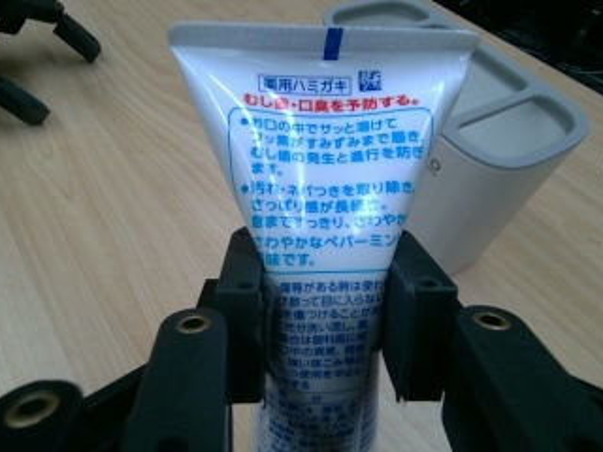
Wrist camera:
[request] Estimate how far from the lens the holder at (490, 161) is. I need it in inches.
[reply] 7.1 inches.
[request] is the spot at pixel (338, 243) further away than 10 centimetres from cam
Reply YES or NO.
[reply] NO.
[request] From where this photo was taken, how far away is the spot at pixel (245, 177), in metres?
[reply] 0.078 metres.
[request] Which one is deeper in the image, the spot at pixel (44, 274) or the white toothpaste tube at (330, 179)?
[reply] The spot at pixel (44, 274).
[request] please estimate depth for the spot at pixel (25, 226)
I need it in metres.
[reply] 0.268 metres.
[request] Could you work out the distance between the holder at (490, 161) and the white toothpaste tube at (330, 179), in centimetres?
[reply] 13.0 centimetres.
